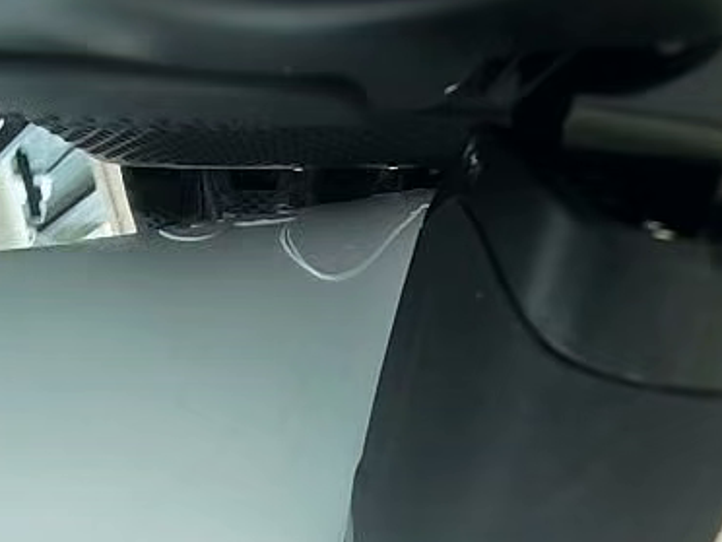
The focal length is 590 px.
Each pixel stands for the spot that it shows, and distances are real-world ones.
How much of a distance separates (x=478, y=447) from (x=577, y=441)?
0.01 m

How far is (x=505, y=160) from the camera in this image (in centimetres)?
6.3

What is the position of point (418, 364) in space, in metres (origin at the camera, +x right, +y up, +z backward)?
(0.007, -0.011, -0.073)

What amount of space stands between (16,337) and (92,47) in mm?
54

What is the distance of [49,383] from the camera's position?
0.09 metres

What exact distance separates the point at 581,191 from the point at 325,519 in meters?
0.06

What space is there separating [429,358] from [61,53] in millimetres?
52

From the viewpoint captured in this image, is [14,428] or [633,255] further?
[14,428]

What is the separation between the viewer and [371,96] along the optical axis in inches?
2.58

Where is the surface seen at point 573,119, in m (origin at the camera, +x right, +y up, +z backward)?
(0.021, 0.015, -0.062)

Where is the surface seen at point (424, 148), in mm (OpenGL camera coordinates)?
(8, 16, -79)

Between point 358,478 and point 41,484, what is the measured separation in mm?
48

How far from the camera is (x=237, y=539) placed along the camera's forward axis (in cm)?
9.0

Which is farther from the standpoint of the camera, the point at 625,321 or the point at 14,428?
the point at 14,428

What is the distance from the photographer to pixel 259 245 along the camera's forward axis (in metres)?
0.10

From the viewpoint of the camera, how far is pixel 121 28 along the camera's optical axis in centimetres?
5.3

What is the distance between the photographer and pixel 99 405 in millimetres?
87

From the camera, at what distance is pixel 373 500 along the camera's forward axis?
0.08m

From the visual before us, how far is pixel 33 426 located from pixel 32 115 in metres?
0.05

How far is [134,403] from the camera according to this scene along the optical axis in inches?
3.43
